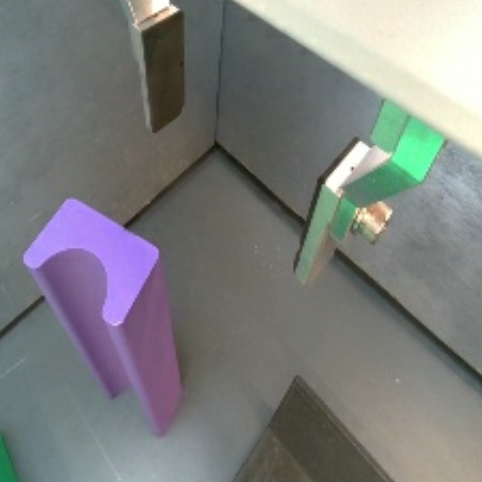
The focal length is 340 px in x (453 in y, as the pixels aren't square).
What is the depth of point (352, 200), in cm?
11.1
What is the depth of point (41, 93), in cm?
30.7
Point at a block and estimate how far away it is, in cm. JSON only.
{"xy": [110, 328], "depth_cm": 15.0}
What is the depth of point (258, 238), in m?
0.35
